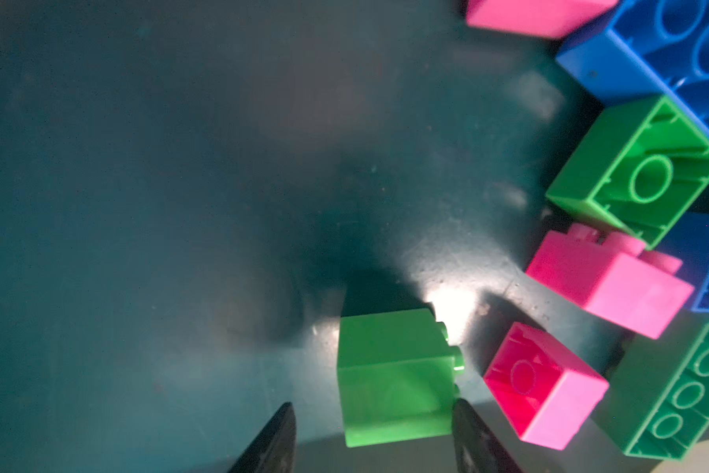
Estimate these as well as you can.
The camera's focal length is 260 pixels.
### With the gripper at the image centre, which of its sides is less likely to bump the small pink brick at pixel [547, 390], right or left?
Left.

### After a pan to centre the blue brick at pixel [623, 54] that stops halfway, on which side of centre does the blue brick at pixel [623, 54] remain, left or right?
Right.

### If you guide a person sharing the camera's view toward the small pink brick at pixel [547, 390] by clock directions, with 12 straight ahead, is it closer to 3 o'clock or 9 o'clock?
3 o'clock.

